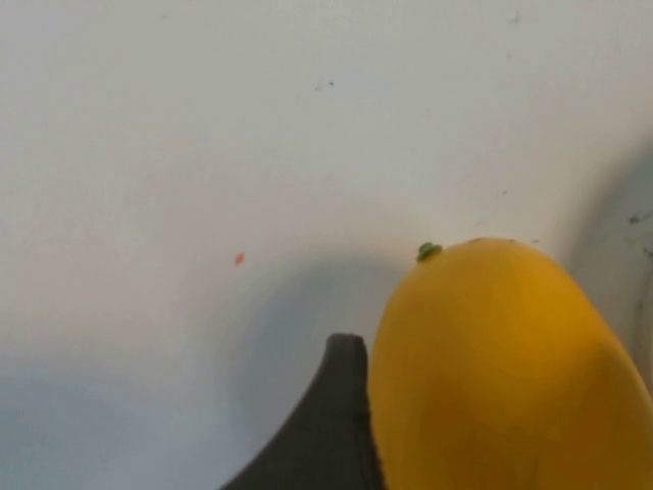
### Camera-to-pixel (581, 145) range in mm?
206

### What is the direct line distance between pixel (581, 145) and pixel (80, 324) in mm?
165

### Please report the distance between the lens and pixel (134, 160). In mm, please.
185

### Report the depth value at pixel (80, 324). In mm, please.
172

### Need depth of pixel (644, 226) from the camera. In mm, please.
203

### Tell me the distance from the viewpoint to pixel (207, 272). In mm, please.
180

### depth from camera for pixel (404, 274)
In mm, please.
187

